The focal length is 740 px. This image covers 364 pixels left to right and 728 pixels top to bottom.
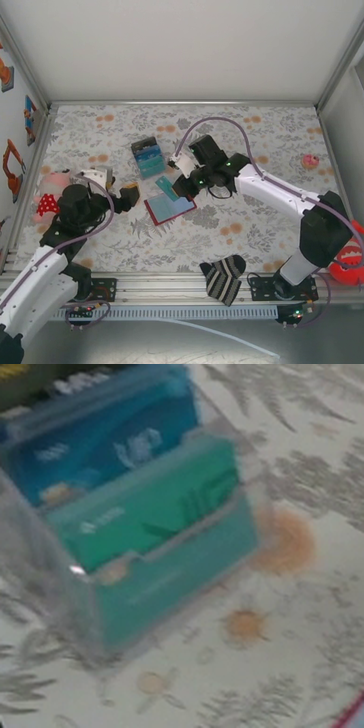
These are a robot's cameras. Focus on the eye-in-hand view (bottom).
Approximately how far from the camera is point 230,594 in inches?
13.45

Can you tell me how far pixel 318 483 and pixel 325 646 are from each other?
102 millimetres

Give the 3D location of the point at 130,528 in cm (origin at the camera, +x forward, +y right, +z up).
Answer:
(30.2, -1.9, 0.7)

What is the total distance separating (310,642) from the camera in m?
0.33

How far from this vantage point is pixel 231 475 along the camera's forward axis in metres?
0.33

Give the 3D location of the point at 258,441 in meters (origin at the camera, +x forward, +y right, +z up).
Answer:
(0.407, 0.042, 0.058)

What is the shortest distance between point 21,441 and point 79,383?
0.141 ft

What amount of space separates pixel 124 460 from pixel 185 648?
3.26 inches

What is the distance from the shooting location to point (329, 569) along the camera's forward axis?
0.36 metres

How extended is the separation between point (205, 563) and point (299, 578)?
5.3cm

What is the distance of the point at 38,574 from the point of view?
30.7 cm

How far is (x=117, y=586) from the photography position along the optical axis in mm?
299

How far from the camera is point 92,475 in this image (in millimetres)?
310

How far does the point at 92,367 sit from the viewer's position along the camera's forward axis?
1.069ft

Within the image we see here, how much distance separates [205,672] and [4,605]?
0.09m

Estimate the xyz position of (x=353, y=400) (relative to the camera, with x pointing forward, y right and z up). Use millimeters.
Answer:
(447, 106, 90)

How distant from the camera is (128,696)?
0.30 m

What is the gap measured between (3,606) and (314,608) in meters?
0.13
